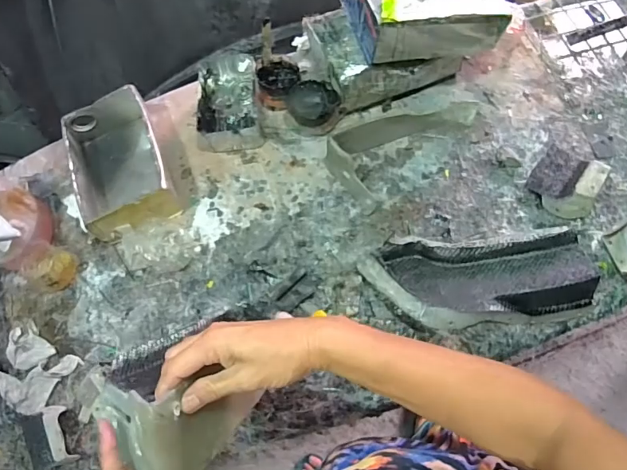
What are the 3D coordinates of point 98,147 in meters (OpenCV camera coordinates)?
(-0.422, -0.180, 0.895)

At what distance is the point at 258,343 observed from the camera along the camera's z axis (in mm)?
356

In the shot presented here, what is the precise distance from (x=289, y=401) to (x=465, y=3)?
670 mm

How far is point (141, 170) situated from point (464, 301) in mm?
620

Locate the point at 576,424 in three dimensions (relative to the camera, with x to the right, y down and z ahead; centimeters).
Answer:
(20.0, 13.2, 30.4)

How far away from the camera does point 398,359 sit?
1.180ft

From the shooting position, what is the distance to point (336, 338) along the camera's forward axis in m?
0.359

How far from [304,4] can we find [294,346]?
145.6 cm

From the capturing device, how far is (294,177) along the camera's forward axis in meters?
0.842

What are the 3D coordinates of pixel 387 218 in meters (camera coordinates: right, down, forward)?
(0.121, -0.028, 0.792)

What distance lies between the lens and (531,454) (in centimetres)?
33.2

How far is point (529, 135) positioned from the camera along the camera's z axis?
799 mm

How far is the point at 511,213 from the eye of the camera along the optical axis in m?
0.762

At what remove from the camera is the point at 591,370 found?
1380mm

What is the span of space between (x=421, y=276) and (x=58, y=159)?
2.504 ft

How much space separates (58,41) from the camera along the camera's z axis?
4.314 feet
